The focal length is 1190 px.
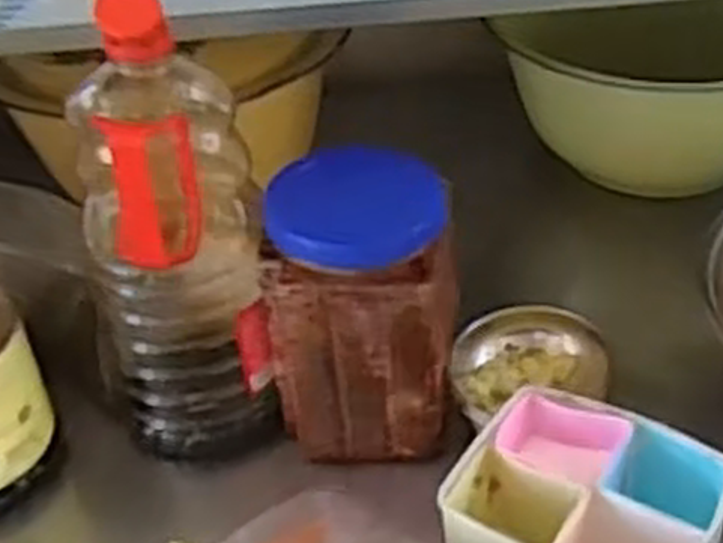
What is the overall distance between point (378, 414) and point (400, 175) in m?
0.15

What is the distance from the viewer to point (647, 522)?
0.64 m

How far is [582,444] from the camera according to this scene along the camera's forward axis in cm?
68.0

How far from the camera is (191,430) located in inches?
31.59

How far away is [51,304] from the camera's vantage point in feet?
2.79

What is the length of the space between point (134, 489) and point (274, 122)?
28.6 centimetres

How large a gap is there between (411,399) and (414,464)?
5.2 centimetres

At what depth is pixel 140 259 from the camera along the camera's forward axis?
2.359 ft

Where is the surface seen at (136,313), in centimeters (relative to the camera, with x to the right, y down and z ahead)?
(-12.8, 2.5, 76.3)

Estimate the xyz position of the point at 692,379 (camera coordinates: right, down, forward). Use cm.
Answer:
(24.8, 8.3, 87.1)

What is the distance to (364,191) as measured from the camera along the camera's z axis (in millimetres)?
728

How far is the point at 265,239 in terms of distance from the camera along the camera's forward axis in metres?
0.73

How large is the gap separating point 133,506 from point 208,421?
11.1 cm

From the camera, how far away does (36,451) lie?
31.17 inches

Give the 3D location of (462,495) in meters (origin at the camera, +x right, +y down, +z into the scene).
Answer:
(0.057, 0.124, 0.666)

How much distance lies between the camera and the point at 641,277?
97.6cm
